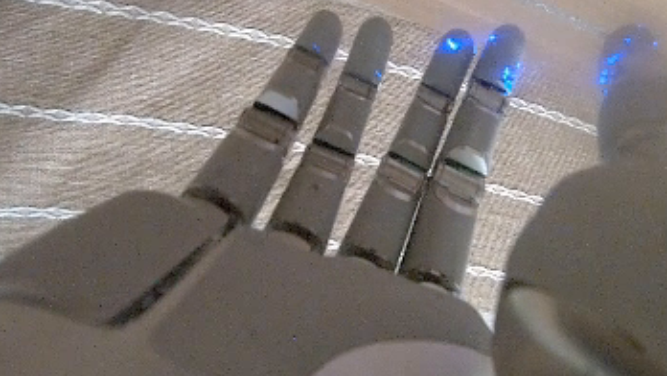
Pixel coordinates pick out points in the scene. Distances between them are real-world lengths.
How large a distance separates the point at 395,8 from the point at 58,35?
338 mm

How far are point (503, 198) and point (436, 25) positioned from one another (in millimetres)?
229

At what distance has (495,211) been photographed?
54.1 cm

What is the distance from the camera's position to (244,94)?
19.29 inches

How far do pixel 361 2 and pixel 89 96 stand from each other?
0.30 meters

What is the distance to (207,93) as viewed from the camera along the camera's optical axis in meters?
0.49

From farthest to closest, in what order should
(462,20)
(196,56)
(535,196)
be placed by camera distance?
(535,196) > (196,56) > (462,20)

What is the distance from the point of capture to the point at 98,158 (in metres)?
0.50

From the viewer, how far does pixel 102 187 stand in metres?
0.51

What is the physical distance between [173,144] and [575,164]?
502 mm

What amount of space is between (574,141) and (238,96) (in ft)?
1.40

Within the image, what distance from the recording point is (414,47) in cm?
48.3

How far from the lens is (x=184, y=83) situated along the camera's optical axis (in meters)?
0.48

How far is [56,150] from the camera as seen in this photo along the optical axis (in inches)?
19.50

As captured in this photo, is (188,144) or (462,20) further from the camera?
(188,144)

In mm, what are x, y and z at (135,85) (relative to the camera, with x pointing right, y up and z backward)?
(-204, 102, -481)

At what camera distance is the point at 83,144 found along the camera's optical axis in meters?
0.50

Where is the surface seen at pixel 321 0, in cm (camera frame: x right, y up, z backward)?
(-1.1, 19.0, -46.5)

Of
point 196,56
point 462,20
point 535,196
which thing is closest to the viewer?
point 462,20

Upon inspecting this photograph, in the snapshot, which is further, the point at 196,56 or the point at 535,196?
the point at 535,196

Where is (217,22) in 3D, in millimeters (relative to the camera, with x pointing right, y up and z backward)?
(-119, 164, -467)

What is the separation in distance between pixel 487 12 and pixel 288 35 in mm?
244
